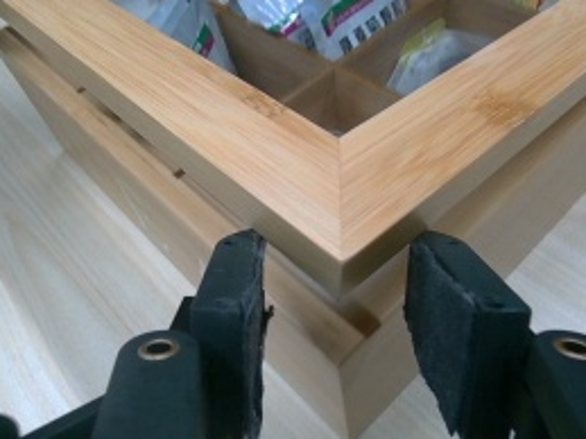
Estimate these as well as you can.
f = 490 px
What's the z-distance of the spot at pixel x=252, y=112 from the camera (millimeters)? 109 millimeters
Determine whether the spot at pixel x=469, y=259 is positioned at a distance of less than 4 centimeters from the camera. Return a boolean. false
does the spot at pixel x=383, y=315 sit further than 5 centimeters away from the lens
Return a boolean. true
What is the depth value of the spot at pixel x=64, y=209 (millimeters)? 258 millimeters
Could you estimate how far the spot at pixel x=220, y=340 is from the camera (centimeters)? 6.8 centimeters
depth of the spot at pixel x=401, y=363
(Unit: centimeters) 15.1 centimeters
